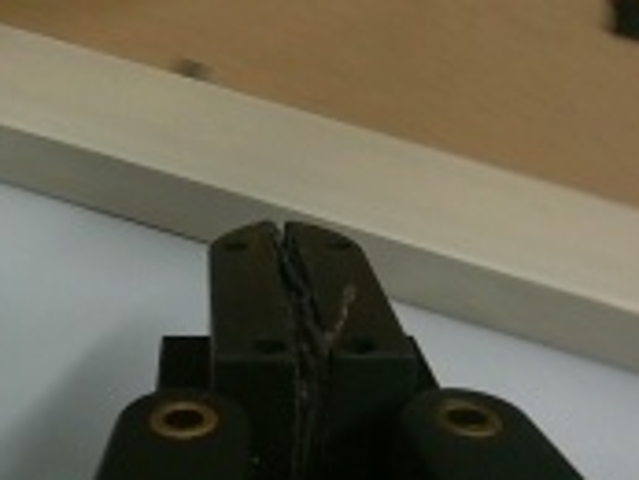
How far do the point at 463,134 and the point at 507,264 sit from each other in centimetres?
4.2

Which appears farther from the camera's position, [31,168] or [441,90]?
[441,90]

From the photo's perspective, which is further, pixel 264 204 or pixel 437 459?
pixel 264 204

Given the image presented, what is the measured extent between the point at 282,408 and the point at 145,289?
2.92 inches

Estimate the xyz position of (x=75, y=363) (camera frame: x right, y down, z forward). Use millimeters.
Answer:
(-43, 22, 136)

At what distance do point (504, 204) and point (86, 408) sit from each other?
0.084 meters

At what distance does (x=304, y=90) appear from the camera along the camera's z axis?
0.581 feet

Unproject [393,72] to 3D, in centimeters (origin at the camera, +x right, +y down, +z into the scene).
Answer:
(1.6, -3.8, 18.6)

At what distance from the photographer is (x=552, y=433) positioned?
150 millimetres

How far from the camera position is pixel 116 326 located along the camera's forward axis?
14.1 centimetres

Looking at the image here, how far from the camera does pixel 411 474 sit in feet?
0.236

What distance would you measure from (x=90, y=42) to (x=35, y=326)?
0.067 meters

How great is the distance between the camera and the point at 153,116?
148mm

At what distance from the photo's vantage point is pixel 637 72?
0.202m

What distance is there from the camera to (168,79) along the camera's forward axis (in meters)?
0.154

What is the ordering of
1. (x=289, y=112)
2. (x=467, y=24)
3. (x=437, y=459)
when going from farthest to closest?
(x=467, y=24), (x=289, y=112), (x=437, y=459)

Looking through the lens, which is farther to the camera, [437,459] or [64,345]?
[64,345]

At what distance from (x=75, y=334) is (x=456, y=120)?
0.095 meters

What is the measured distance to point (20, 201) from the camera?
15.0 cm

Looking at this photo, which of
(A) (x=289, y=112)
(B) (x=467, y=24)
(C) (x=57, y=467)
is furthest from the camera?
(B) (x=467, y=24)

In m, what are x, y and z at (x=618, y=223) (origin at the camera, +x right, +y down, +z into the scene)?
(0.055, -0.003, 0.159)

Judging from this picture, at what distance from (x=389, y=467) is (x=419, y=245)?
0.072m

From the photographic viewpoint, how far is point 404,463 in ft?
0.243
